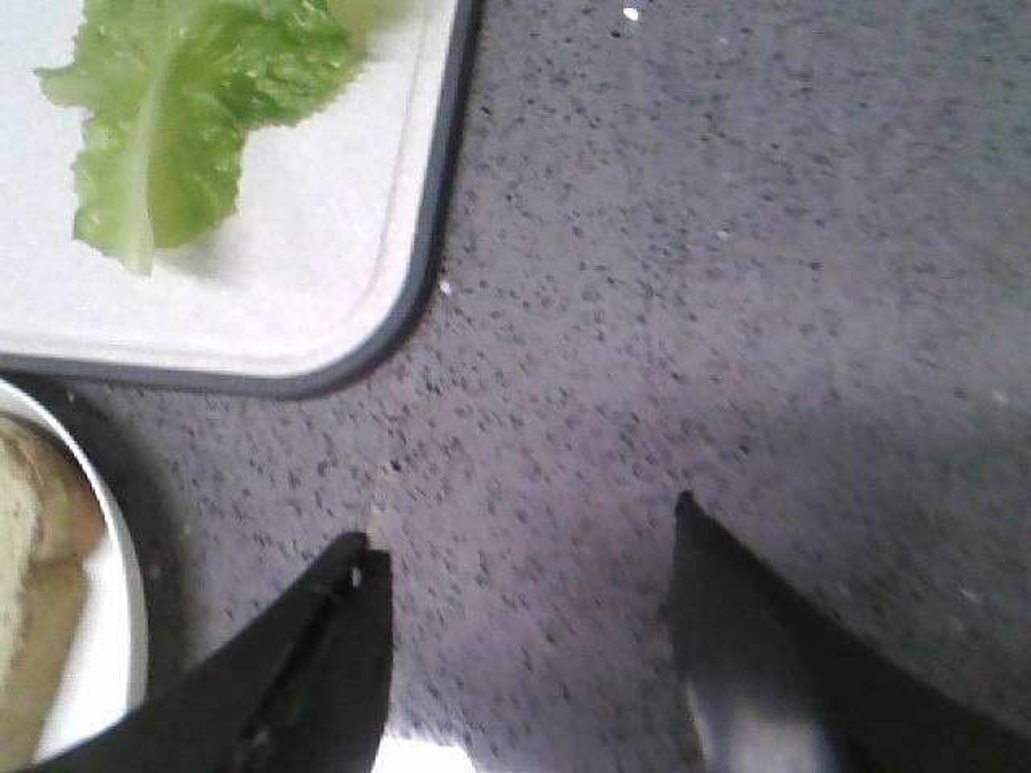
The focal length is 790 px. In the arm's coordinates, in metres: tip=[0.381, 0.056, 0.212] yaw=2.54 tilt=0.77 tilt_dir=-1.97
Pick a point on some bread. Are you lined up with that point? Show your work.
Bread: pixel (52, 519)
Going straight down, the gripper lands at: (602, 632)
Error right in the image ~ -0.143 m
Error up in the image ~ 0.032 m
Image right, in the arm's axes = (cos(yaw), sin(yaw)) = (cos(2.54), sin(2.54)) = (-0.824, 0.566)
Image up, in the arm's axes = (-sin(yaw), cos(yaw)) = (-0.566, -0.824)
Move = error right * image right + error up * image up = -0.143 * (-0.824, 0.566) + 0.032 * (-0.566, -0.824) = (0.100, -0.107) m
Target = tip + move = (0.381, 0.056) + (0.100, -0.107) = (0.481, -0.051) m
Length of the move = sqrt(0.100**2 + (-0.107)**2) = 0.146 m
Lined up (within 0.02 m)? 0.146 >= 0.02, so no
